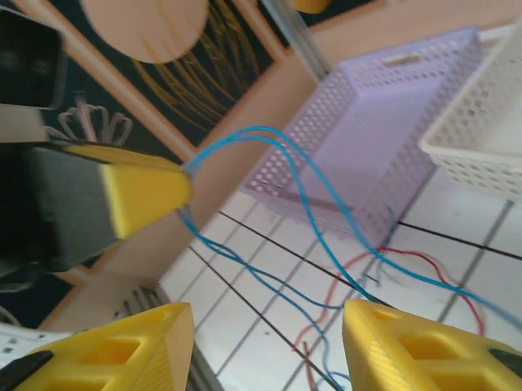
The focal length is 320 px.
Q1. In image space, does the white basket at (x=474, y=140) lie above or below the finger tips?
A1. above

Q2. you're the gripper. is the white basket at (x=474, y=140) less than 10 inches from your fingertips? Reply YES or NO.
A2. NO

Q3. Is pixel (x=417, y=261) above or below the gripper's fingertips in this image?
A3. above

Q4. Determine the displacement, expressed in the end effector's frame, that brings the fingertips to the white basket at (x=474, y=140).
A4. 10.1 inches to the right, then 1.5 inches down, then 12.3 inches forward

